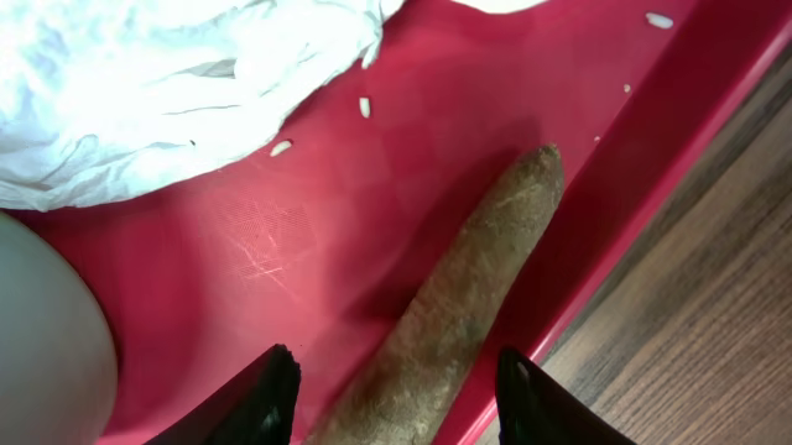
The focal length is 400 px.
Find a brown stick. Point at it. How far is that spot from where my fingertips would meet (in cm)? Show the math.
Where the fingertips would meet: at (392, 365), depth ≈ 9.5 cm
Brown stick: at (389, 412), depth ≈ 9.6 cm
Ahead = object depth - fingertip depth = 9.6 - 9.5 = 0.1 cm
Right of the fingertips ≈ -0.1 cm
Down from the fingertips ≈ 1.2 cm
Straight-line distance = √(ahead² + right² + down²) = √(0.1² + (-0.1)² + 1.2²) = 1.2 cm
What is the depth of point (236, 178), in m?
0.104
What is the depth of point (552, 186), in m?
0.090
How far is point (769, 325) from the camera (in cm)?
11.9
